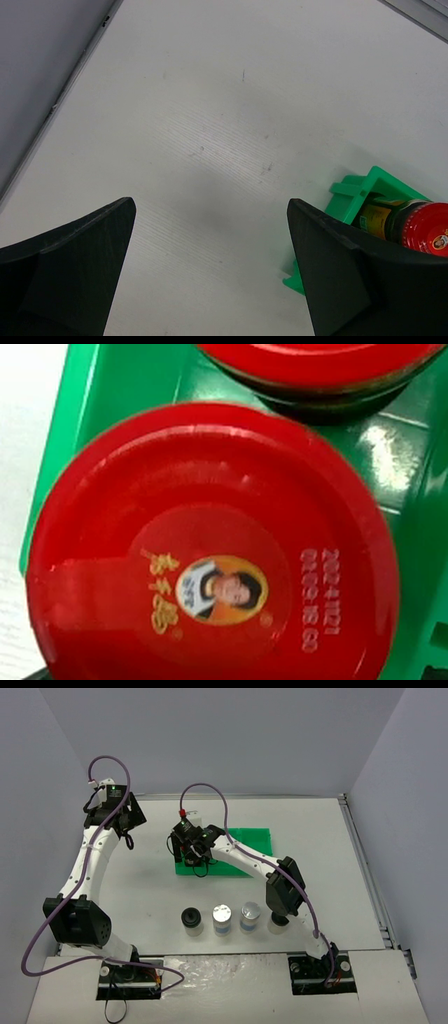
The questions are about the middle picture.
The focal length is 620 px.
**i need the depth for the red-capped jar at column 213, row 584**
Around 4.1 inches

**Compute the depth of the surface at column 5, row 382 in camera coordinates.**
Around 10.0 inches

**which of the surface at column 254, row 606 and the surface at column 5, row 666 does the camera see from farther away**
The surface at column 5, row 666

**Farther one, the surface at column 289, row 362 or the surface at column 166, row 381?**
The surface at column 166, row 381

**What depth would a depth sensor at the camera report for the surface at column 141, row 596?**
Around 4.2 inches

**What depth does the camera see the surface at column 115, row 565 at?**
Around 4.2 inches

